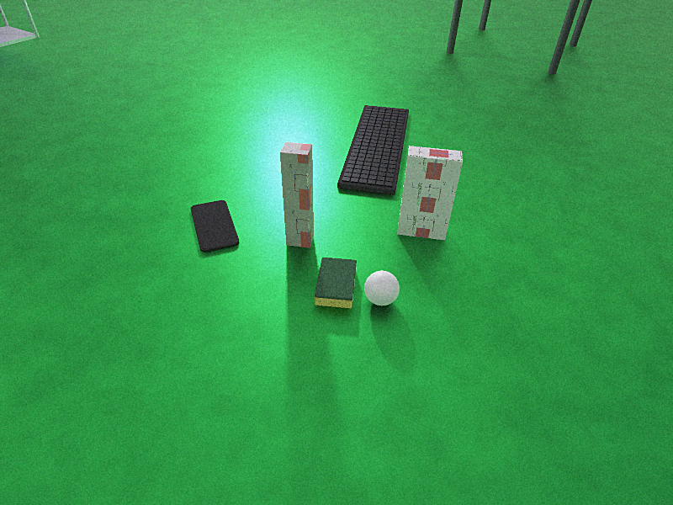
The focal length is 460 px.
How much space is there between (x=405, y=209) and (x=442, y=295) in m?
0.181

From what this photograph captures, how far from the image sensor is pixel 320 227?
908 millimetres

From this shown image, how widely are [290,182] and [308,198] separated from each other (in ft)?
0.136

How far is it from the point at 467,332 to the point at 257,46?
1.483m

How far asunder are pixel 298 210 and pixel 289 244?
0.083 m

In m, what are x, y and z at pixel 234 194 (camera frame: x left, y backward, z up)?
(0.222, -0.992, 0.127)

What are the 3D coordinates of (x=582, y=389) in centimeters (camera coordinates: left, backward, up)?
(-34.6, -64.0, -19.2)

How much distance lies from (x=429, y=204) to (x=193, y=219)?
46.3cm

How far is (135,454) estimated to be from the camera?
21.99 inches

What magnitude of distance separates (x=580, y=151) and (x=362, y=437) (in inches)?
38.38

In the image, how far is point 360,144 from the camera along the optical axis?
1.139 meters

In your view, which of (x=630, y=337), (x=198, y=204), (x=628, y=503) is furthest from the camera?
(x=198, y=204)

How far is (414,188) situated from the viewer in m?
0.821

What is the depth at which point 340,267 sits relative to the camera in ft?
2.573

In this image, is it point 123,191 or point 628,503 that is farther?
point 123,191

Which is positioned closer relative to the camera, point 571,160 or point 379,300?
point 379,300

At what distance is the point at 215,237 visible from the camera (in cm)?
86.4

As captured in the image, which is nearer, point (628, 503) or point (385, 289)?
point (628, 503)

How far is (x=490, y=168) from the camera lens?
43.11 inches

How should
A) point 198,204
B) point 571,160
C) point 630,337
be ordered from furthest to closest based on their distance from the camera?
point 571,160 > point 198,204 > point 630,337

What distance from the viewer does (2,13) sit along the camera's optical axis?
1.829m

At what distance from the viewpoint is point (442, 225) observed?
0.864m

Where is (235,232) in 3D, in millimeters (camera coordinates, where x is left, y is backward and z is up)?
(195, -877, 38)
